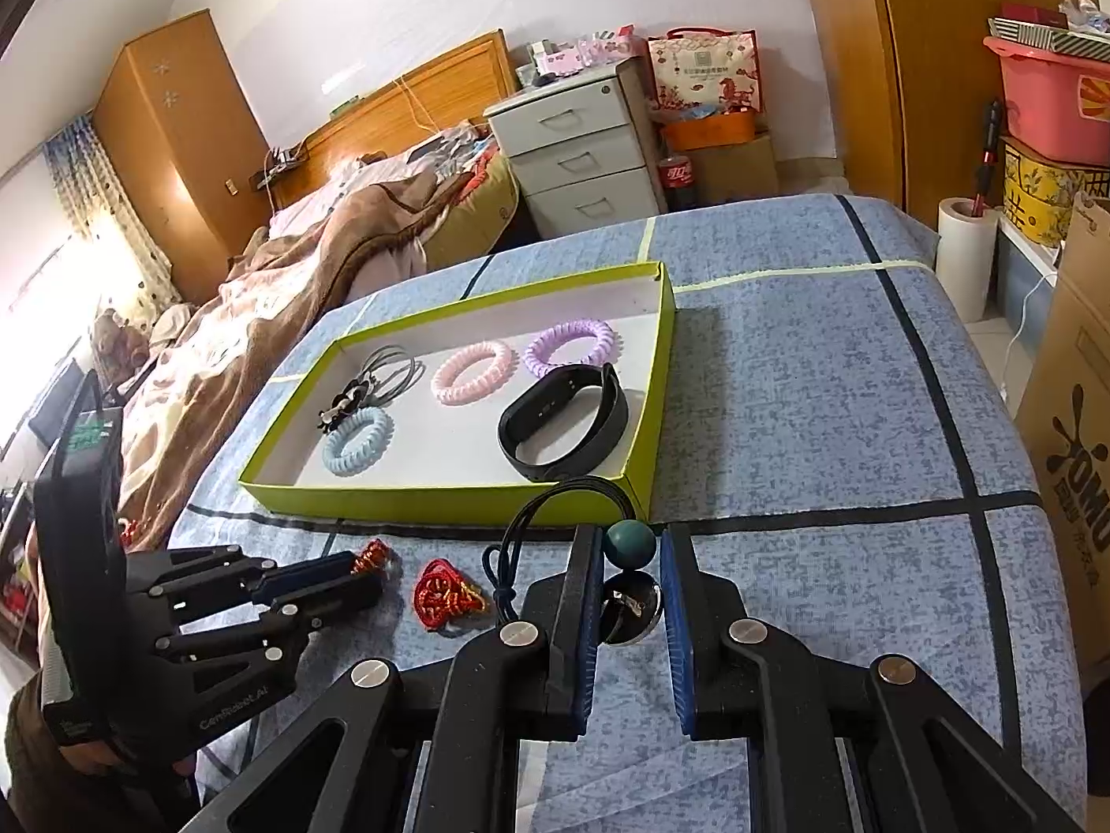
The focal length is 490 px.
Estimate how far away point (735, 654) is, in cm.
7.3
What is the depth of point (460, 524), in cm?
20.8
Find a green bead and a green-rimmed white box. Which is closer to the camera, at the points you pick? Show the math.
Green bead: at (628, 542), depth ≈ 11.8 cm
Green-rimmed white box: at (443, 470), depth ≈ 24.0 cm
Comparison: 11.8 < 24.0
Closer to the camera: green bead
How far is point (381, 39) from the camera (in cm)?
132.0
